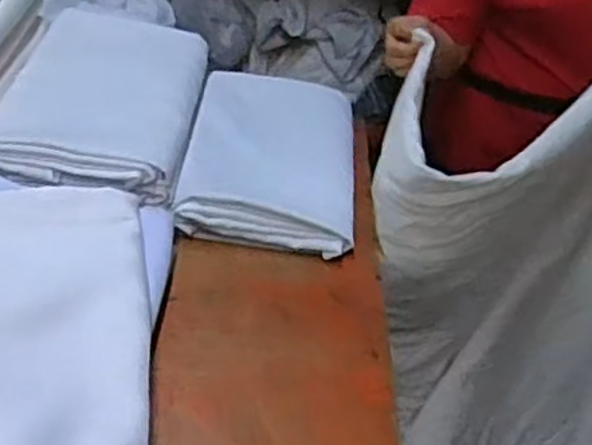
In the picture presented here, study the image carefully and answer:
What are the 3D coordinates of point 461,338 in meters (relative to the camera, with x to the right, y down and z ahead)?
(0.244, 0.169, 1.269)

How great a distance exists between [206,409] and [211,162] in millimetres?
392

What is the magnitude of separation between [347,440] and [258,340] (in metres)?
0.16

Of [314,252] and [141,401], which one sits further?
[314,252]

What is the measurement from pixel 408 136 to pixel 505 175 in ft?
0.39

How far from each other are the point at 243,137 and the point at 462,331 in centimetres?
43.7

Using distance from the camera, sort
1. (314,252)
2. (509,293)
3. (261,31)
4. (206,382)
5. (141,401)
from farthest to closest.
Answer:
(261,31), (509,293), (314,252), (206,382), (141,401)

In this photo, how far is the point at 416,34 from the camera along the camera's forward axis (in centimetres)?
106.6

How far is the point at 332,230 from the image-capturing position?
1.05 m

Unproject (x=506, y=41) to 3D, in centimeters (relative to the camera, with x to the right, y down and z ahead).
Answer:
(34.2, -29.7, 133.8)

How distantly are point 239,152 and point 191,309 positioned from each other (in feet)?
0.94

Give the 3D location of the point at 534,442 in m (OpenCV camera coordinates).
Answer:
(0.391, 0.360, 1.437)

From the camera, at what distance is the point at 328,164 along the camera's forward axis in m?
1.15

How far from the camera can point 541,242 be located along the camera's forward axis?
130.1cm

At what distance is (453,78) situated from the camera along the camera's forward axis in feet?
4.68

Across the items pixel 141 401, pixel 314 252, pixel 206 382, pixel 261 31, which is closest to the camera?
pixel 141 401

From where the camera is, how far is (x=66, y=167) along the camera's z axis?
1.00 meters

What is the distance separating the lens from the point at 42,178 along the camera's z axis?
3.214 feet

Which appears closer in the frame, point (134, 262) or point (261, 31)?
point (134, 262)

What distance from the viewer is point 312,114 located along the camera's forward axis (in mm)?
1241

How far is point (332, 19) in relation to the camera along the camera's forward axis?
9.154 feet

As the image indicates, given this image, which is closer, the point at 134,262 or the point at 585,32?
the point at 134,262

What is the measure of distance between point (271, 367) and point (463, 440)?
54.4cm
